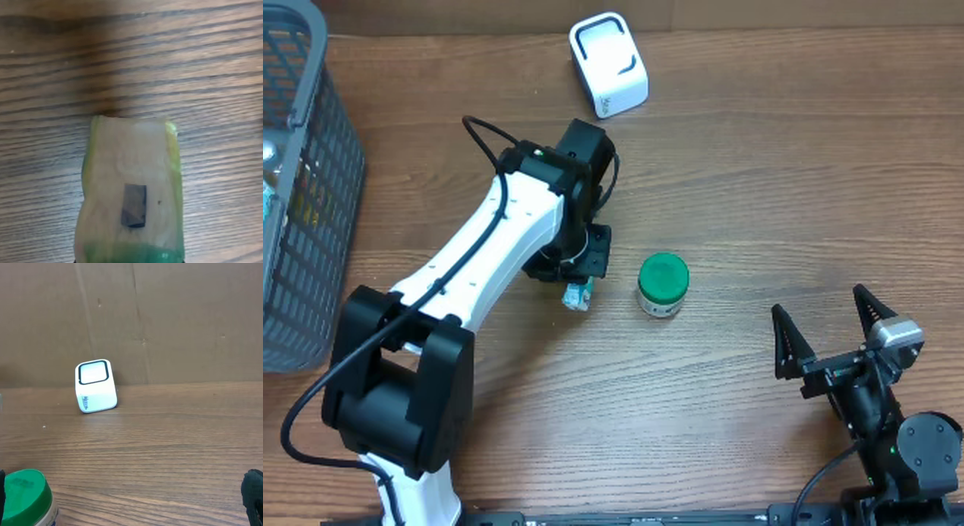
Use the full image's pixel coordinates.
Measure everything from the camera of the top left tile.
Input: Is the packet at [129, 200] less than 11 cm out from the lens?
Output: yes
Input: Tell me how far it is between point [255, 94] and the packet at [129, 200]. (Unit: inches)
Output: Somewhere around 4.1 in.
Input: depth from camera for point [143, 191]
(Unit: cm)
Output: Its depth is about 7.6 cm.
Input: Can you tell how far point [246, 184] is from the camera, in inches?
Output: It's roughly 6.9 in from the lens.
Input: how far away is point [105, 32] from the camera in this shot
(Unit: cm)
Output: Around 13.2 cm.
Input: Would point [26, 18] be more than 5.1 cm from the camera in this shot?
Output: yes
